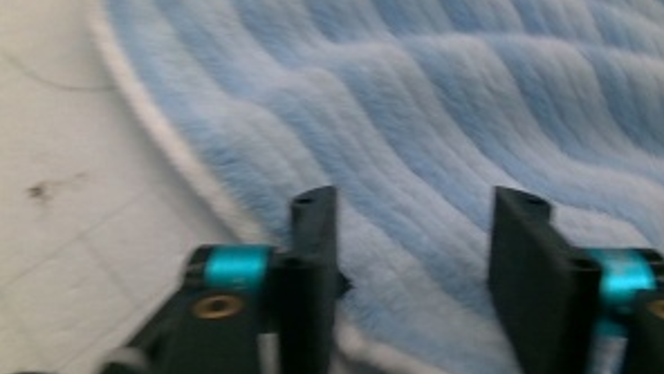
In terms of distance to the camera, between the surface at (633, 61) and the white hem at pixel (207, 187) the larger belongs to the surface at (633, 61).
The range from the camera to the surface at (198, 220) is 0.106 m.
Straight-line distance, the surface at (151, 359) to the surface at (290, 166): 0.052 m.
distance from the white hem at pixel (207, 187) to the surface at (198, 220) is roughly 0.009 m
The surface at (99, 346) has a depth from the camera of 0.102 m.
